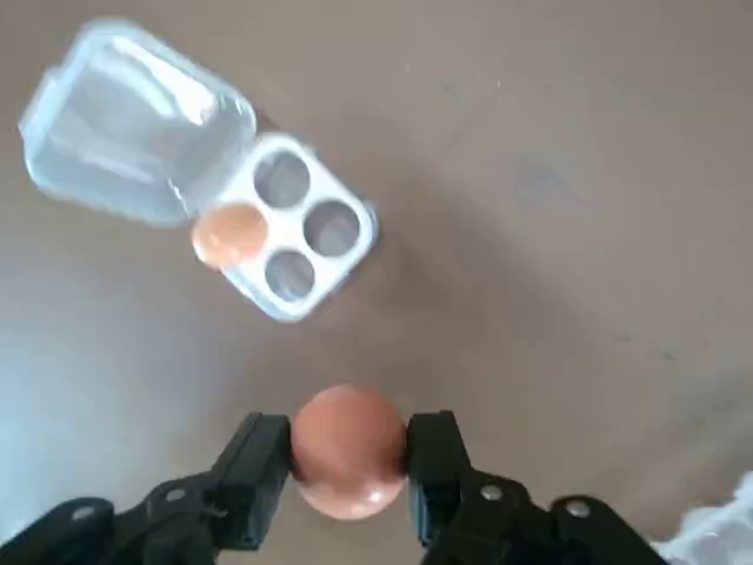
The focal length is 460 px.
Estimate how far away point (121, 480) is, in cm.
43.4
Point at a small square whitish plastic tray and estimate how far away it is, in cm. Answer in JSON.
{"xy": [312, 230], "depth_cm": 32.2}
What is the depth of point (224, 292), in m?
0.364
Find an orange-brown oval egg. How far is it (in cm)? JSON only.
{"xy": [350, 452], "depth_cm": 12.4}
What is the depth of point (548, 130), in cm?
29.4
